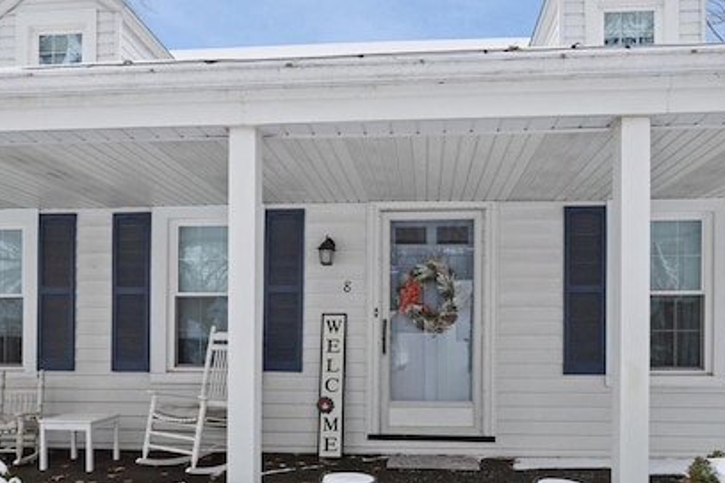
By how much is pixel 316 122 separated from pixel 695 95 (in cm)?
179

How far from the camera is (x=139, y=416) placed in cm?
589

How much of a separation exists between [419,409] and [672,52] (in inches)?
146

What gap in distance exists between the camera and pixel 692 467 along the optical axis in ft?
9.25

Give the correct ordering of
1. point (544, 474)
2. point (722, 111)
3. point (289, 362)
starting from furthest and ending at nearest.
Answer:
point (289, 362) > point (544, 474) > point (722, 111)

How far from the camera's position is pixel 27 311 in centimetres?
603

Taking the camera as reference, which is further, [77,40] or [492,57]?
[77,40]

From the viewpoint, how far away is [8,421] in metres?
5.34

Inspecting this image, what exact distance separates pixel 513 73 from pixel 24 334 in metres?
5.09

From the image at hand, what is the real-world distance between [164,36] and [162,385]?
544 centimetres

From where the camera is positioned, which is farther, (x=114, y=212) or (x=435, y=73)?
(x=114, y=212)

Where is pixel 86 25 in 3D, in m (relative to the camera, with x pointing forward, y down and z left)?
(6.08, -1.97, 2.52)

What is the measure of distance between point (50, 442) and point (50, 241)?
5.87 feet

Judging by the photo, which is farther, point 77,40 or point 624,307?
point 77,40

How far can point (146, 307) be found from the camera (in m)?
5.89

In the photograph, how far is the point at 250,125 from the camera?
128 inches

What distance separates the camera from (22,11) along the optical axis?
6.10m

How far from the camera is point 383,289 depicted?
5715 millimetres

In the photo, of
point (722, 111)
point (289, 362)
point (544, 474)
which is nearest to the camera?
point (722, 111)

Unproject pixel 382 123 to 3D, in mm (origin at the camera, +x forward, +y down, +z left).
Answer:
(3216, -581, -100)

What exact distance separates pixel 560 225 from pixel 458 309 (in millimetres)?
1139

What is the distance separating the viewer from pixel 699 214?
538cm

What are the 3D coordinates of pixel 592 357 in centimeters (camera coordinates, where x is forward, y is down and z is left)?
(545, 98, -195)
